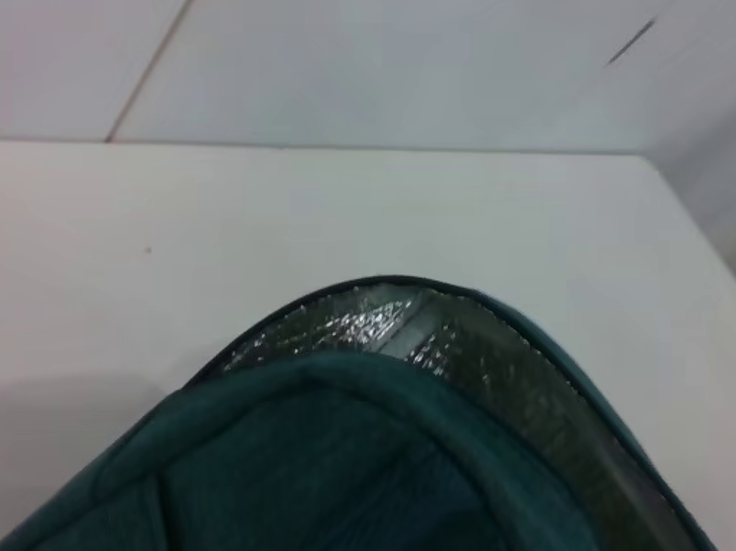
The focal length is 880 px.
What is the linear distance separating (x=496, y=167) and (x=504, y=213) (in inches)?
1.95

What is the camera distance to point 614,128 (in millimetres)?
791

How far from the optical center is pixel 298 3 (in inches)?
17.33

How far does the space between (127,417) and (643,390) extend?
0.40 metres

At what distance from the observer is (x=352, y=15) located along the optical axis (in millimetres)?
468

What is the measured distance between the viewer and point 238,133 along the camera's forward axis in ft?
1.69

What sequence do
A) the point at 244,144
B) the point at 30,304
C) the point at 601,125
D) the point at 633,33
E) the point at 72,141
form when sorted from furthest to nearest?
1. the point at 601,125
2. the point at 633,33
3. the point at 244,144
4. the point at 72,141
5. the point at 30,304

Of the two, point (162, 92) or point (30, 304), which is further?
point (162, 92)

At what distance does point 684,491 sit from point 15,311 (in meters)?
0.45

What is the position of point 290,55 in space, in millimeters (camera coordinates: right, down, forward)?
(-42, -118, 474)

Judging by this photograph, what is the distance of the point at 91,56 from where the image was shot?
0.40 metres

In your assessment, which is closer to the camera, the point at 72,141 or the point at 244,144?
the point at 72,141

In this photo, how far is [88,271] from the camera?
412 mm

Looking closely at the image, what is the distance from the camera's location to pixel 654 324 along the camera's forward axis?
0.71 meters

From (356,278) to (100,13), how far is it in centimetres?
20.9

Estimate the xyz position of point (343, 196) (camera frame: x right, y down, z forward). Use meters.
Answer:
(-0.016, -0.051, 0.563)

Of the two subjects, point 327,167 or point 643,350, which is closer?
point 327,167

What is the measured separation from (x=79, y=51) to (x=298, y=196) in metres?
0.17

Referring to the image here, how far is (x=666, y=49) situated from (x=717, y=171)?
0.43 metres

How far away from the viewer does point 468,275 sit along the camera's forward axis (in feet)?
1.96

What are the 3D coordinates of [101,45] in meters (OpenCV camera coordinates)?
(-0.120, -0.104, 0.399)

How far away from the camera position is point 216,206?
0.49 metres

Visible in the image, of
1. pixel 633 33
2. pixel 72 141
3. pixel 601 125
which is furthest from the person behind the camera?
pixel 601 125
